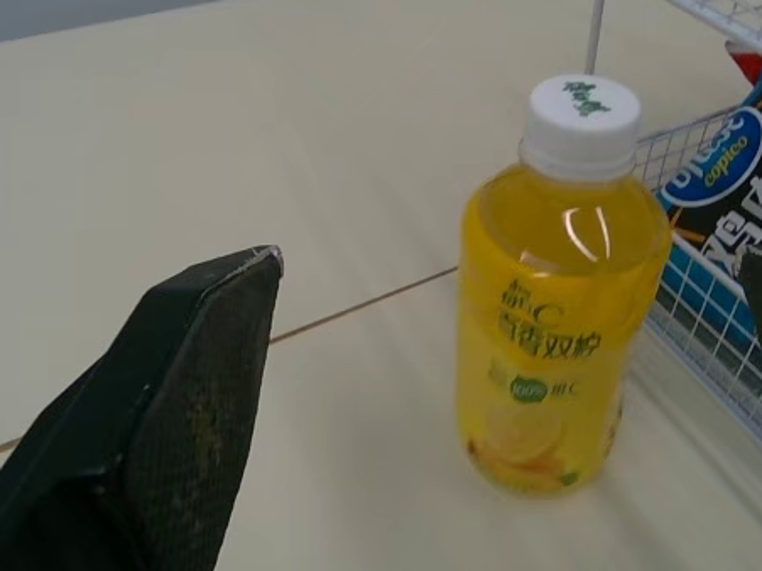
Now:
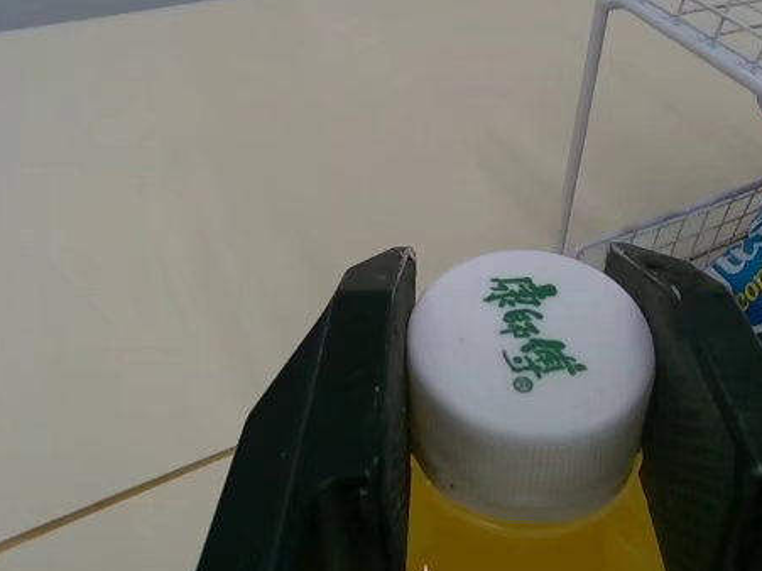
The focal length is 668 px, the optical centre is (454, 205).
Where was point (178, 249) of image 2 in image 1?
[279, 179]
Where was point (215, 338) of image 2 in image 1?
[320, 238]
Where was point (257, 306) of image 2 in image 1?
[348, 216]
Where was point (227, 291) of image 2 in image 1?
[323, 206]
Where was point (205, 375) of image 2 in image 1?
[317, 262]
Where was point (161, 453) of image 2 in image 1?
[295, 310]
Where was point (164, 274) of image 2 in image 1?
[273, 196]
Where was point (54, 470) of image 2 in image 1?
hidden
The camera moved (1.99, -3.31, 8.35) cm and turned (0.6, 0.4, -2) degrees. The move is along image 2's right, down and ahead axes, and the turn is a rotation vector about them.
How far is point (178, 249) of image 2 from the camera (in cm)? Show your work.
In image 1: (279, 179)
Lens distortion: small
Without the rotation = (279, 179) rotated by (-0.6, -0.4, 2) degrees = (275, 180)
Shift in x = 275 - 178 = 97 px
Pixels from centre = 275 - 454 = -179 px
Depth = (focal length * move right - pixels from centre * move ahead) / shift = (668 * 1.99 - (-179) * 8.35) / 97 = (1329.32 - (-1494.65)) / 97 = 2823.97 / 97 = 29.1 cm
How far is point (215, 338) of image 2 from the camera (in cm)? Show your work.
In image 1: (320, 238)
Lens distortion: small
Without the rotation = (320, 238) rotated by (-0.6, -0.4, 2) degrees = (314, 240)
Shift in x = 314 - 215 = 99 px
Pixels from centre = 314 - 454 = -140 px
Depth = (focal length * move right - pixels from centre * move ahead) / shift = (668 * 1.99 - (-140) * 8.35) / 99 = (1329.32 - (-1169)) / 99 = 2498.32 / 99 = 25.2 cm
